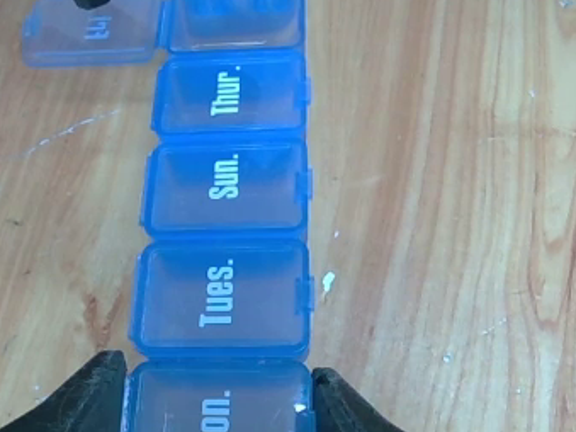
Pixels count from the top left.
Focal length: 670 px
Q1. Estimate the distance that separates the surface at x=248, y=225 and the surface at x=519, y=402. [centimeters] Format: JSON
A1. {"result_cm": 9.5}

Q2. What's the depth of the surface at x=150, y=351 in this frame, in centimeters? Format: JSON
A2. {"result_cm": 13.5}

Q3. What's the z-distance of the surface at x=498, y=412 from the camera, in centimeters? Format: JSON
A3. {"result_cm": 18.4}

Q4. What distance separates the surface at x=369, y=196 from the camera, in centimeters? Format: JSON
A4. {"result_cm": 21.1}

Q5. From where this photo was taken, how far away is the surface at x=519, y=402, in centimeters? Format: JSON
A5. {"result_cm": 18.5}

